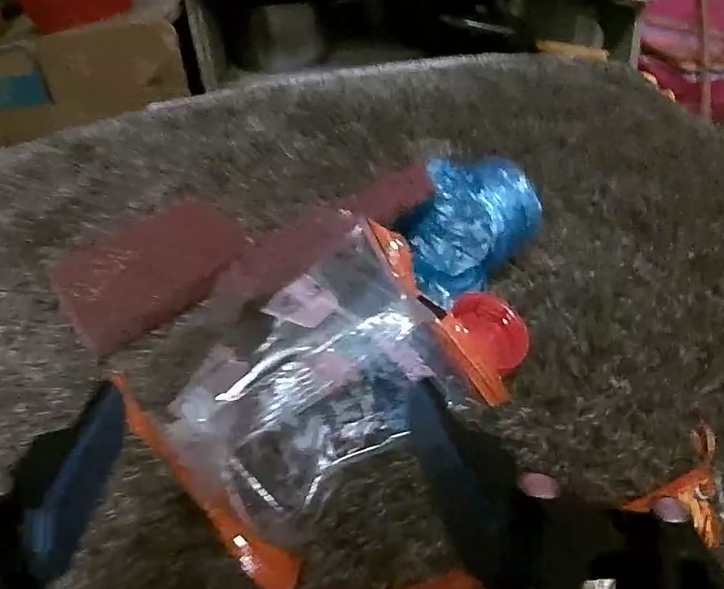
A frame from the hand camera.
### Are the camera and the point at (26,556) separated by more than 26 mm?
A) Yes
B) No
A

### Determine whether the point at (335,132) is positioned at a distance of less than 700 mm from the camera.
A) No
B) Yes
B

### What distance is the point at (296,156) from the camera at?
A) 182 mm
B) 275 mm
B

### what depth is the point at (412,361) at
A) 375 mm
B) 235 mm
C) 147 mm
C

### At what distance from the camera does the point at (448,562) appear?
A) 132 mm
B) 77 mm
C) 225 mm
A

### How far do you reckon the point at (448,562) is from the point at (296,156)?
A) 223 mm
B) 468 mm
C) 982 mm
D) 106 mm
A

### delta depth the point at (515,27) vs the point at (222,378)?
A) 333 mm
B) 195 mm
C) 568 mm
C

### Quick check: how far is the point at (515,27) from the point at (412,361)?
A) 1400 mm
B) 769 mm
B

